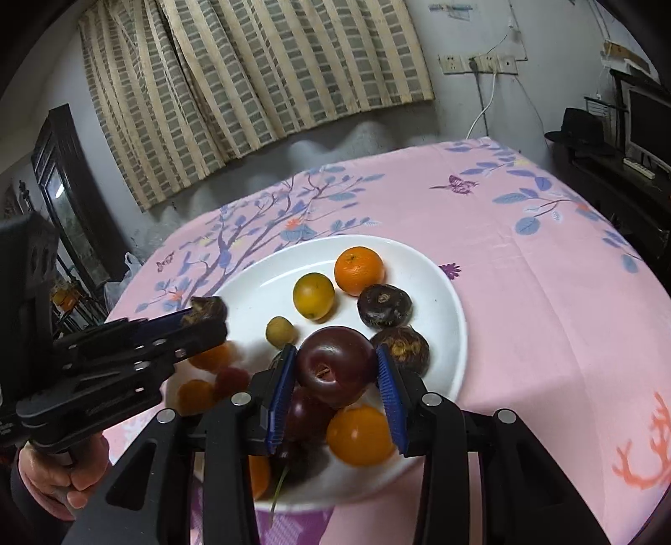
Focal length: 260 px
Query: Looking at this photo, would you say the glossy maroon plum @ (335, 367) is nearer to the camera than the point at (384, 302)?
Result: yes
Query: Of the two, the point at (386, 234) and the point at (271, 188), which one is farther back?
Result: The point at (271, 188), it's more distant.
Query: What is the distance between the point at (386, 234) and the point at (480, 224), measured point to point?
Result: approx 11.5 cm
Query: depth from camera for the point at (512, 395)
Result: Approximately 12.5 cm.
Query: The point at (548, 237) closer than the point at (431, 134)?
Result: yes
